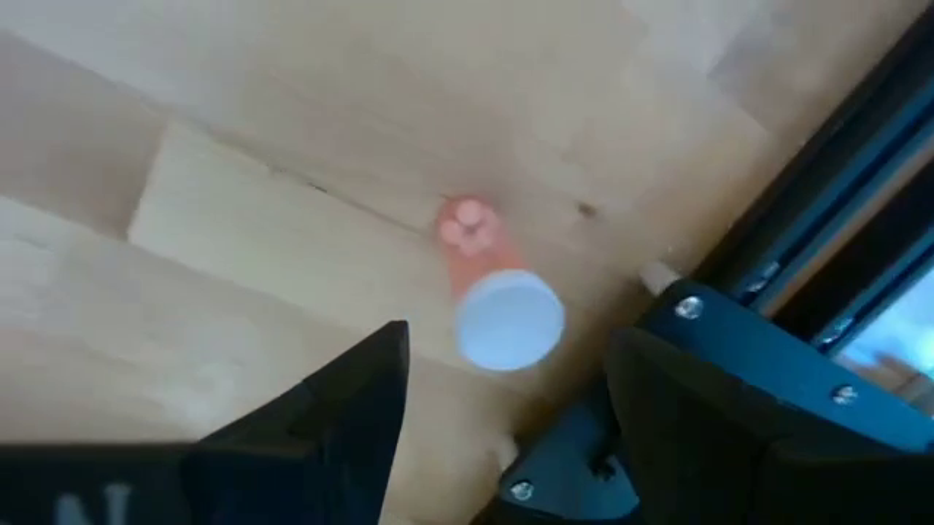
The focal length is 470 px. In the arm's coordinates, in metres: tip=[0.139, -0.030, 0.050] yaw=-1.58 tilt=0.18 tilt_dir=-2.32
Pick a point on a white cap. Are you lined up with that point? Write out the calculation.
White cap: at (489, 298)
Going straight down, the gripper lands at: (507, 327)
Error right in the picture ≈ -0.004 m
Error up in the picture ≈ 0.008 m
Picture right, in the arm's axes = (cos(yaw), sin(yaw)) = (cos(-1.58), sin(-1.58)) = (-0.009, -1.000)
Picture up, in the arm's axes = (-sin(yaw), cos(yaw)) = (1.000, -0.009)
Move = error right × picture right + error up × picture up = -0.004 × (-0.009, -1.000) + 0.008 × (1.000, -0.009) = (0.008, 0.004) m
Goal = tip + move = (0.139, -0.030) + (0.008, 0.004) = (0.147, -0.026) m
Distance to move = √(0.008² + 0.004²) = 0.009 m
Lined up (within 0.02 m)? 0.009 < 0.02, so yes
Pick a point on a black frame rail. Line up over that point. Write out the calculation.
Black frame rail: at (817, 219)
Going straight down, the gripper lands at: (507, 327)
Error right in the picture ≈ 0.128 m
Error up in the picture ≈ 0.002 m
Picture right, in the arm's axes = (cos(yaw), sin(yaw)) = (cos(-1.58), sin(-1.58)) = (-0.009, -1.000)
Picture up, in the arm's axes = (-sin(yaw), cos(yaw)) = (1.000, -0.009)
Move = error right × picture right + error up × picture up = 0.128 × (-0.009, -1.000) + 0.002 × (1.000, -0.009) = (0.001, -0.128) m
Goal = tip + move = (0.139, -0.030) + (0.001, -0.128) = (0.140, -0.158) m
Distance to move = √(0.001² + (-0.128)²) = 0.128 m
Lined up before the move (within 0.02 m)? 0.128 ≥ 0.02, so no
